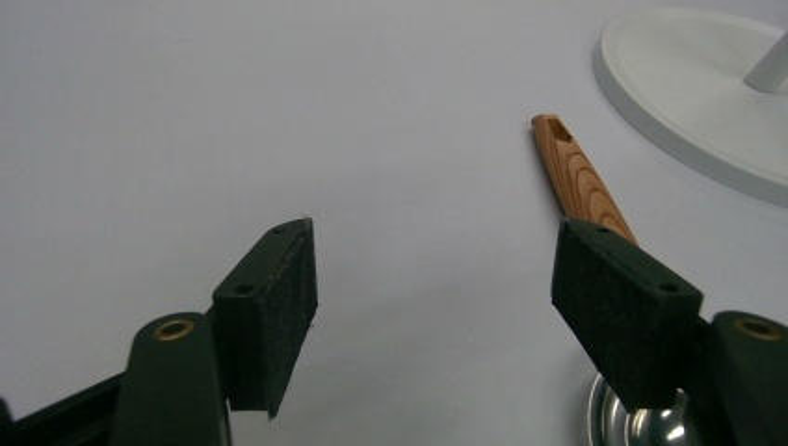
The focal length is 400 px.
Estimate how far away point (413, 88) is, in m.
0.246
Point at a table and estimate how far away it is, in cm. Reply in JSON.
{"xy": [279, 112], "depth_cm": 22.3}
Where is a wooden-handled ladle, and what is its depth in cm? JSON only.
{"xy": [582, 183], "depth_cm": 18.4}
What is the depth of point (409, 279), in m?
0.165
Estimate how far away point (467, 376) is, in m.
0.143
